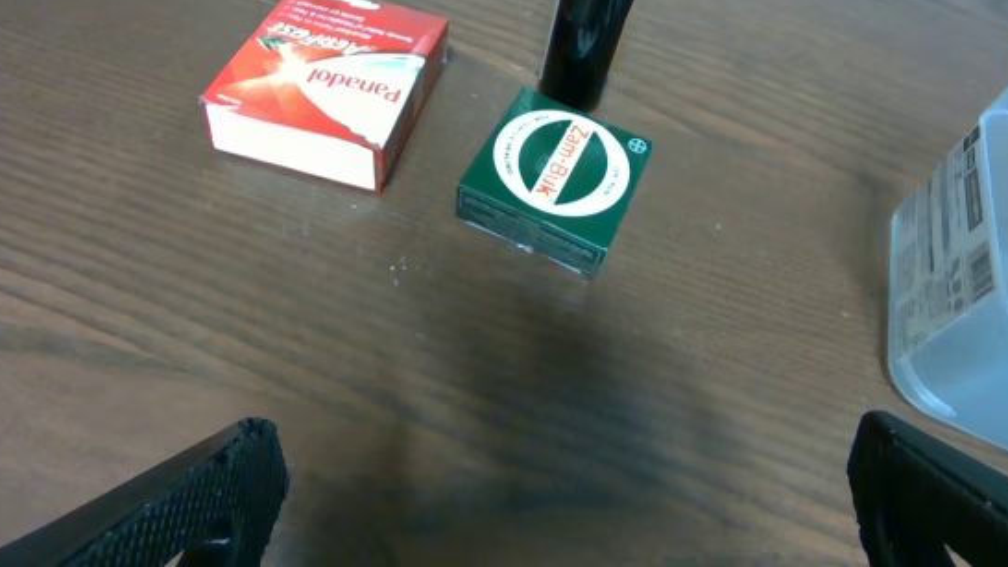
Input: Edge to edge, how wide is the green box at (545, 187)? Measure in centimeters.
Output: 6.2 cm
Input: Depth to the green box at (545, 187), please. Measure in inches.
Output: 9.2 in
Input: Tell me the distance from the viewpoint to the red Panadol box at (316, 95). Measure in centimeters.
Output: 23.4 cm
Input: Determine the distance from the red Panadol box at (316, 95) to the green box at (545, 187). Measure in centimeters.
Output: 9.6 cm
